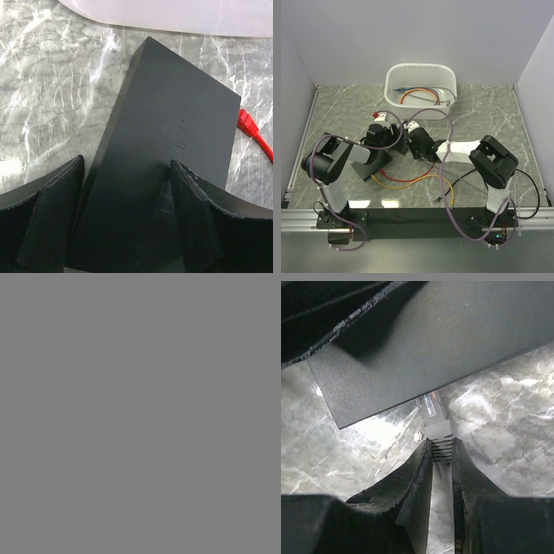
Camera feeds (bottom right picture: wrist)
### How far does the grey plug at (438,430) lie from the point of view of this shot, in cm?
14.7

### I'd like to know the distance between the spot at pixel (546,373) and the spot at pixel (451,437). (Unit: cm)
6.0

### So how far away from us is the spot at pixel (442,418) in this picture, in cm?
14.6

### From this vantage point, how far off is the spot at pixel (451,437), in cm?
14.7

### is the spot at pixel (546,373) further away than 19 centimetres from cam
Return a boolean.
false

